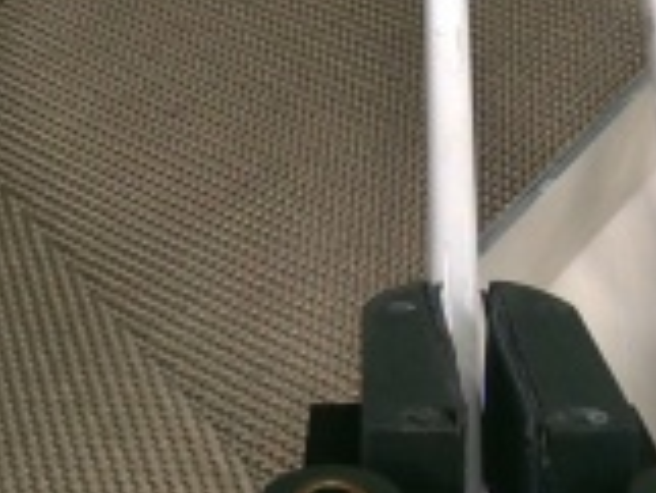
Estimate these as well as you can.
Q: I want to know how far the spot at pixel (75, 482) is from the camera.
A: 14.0 centimetres
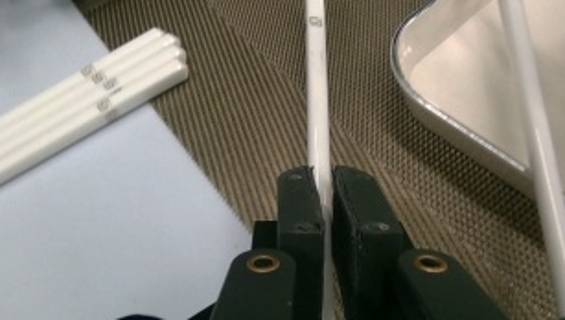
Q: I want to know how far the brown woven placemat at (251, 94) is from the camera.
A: 16.0 centimetres
